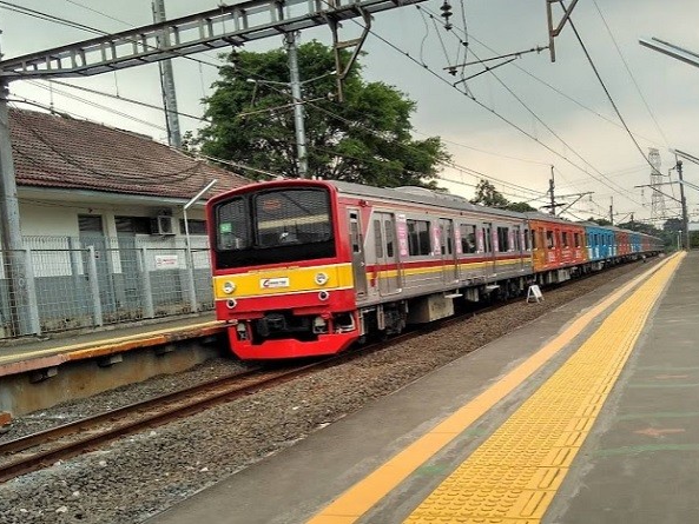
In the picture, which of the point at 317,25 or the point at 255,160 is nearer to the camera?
the point at 317,25

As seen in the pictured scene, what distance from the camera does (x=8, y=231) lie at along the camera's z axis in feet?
47.1

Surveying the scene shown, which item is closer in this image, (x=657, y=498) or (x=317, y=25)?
(x=657, y=498)

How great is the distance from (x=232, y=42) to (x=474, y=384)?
8504 mm

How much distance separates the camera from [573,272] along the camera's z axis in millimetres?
35515

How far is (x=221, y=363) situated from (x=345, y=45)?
591 cm

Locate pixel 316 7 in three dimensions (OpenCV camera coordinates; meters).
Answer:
(-0.56, -4.36, 12.77)

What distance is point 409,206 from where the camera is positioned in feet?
46.9

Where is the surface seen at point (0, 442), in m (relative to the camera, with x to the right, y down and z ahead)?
(-4.00, 2.07, 8.62)

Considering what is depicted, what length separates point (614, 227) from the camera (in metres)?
51.4

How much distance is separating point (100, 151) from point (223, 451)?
60.3ft

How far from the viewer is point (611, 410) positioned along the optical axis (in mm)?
5844

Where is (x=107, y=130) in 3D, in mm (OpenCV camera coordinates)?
(-8372, -4576, 25975)

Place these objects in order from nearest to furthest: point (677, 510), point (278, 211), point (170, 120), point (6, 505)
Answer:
1. point (677, 510)
2. point (6, 505)
3. point (278, 211)
4. point (170, 120)

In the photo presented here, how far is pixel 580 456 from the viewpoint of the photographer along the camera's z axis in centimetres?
468

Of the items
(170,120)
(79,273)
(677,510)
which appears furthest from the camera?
(170,120)

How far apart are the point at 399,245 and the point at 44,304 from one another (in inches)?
291

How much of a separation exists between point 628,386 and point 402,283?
7068mm

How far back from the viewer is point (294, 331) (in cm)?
1168

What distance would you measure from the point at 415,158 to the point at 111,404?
28242mm

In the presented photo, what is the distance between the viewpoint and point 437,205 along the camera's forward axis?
1597 centimetres

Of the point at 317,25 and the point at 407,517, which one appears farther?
the point at 317,25

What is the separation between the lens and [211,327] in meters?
13.2
